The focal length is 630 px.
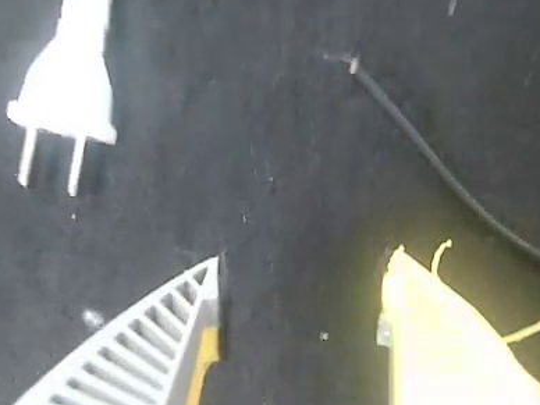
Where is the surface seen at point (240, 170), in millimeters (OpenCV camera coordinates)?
(-8, -8, 167)

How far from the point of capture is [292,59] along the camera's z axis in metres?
0.170

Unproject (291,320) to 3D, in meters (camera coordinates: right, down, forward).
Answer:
(0.006, 0.030, 0.163)

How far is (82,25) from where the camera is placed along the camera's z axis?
0.163m

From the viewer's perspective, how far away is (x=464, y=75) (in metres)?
0.169

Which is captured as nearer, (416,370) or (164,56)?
(416,370)

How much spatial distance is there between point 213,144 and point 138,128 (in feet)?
0.067

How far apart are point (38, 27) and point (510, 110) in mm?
129

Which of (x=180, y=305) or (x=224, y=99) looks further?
(x=224, y=99)

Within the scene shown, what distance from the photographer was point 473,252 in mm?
164

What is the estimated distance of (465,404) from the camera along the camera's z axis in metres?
0.085

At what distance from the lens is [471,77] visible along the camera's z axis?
16.9cm

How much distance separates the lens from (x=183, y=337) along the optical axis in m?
0.102

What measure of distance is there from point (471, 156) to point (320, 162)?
40 millimetres

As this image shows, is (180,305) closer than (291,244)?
Yes

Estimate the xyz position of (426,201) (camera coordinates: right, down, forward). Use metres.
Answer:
(0.041, 0.000, 0.166)

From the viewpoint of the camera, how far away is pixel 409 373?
9.2 cm

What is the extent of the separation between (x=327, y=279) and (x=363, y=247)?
13mm

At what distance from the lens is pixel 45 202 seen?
16.8cm

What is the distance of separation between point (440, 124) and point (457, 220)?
26 millimetres

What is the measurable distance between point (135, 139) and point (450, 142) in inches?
3.30
